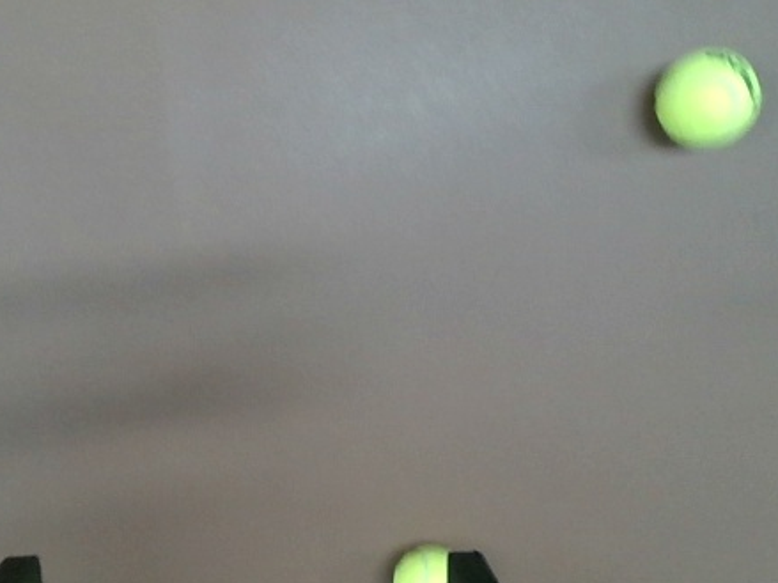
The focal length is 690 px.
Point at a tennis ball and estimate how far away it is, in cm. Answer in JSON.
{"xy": [706, 98], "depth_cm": 48.3}
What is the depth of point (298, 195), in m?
0.560
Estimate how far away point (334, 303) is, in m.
0.578
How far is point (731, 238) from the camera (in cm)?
55.8
